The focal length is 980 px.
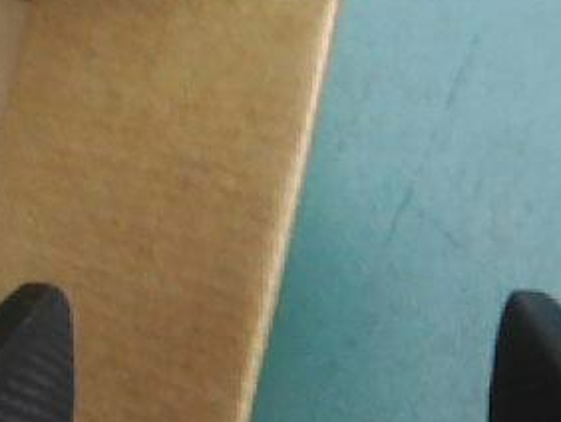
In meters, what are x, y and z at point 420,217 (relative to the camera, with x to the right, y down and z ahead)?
(0.044, 0.002, 0.308)

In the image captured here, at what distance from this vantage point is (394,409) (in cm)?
30.5

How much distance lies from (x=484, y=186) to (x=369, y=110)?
0.043 m

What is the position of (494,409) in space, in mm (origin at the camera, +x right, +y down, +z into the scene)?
(26, 24, 124)

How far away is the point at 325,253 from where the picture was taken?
0.306 m

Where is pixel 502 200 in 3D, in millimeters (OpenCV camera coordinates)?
(69, -4, 308)

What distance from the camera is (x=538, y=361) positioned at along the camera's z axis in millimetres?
106

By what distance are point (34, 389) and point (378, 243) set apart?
0.208 meters

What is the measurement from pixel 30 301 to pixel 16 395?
0.047 ft

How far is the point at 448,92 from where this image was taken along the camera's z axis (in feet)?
1.011

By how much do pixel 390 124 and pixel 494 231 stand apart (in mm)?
46

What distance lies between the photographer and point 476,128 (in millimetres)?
308

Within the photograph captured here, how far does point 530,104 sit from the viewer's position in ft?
1.011

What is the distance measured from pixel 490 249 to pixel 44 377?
21.8cm

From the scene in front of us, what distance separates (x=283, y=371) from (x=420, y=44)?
0.110 m

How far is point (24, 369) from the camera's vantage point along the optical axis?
102mm

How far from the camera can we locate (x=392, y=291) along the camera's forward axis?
306 millimetres

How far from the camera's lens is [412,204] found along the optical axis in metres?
0.308
